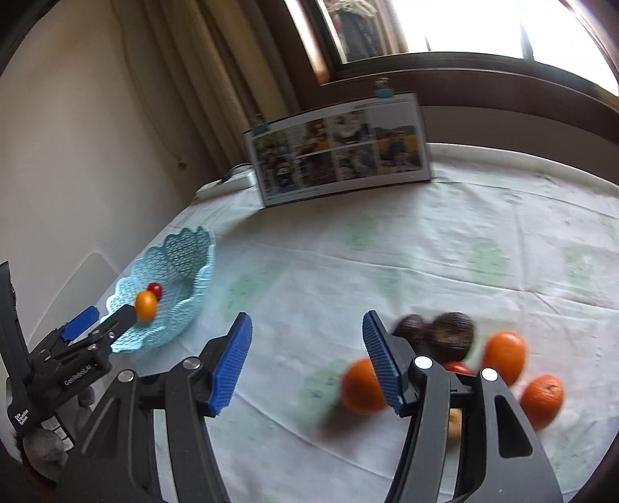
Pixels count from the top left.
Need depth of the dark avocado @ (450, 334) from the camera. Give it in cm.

14 cm

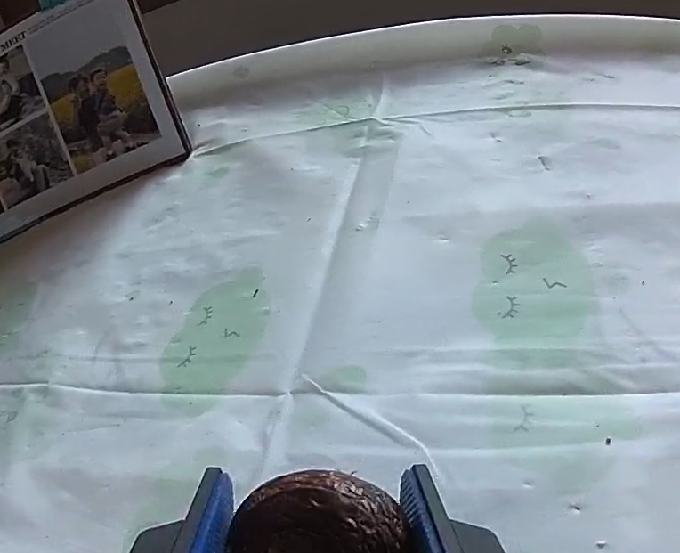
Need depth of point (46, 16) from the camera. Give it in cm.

30 cm

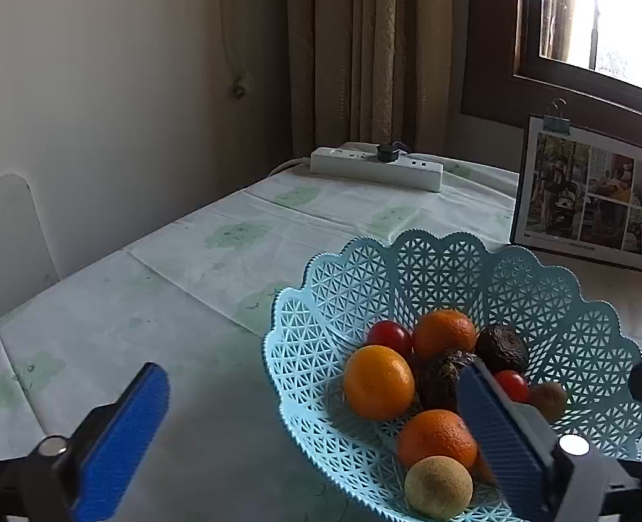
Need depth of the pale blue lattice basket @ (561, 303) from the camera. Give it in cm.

23 cm

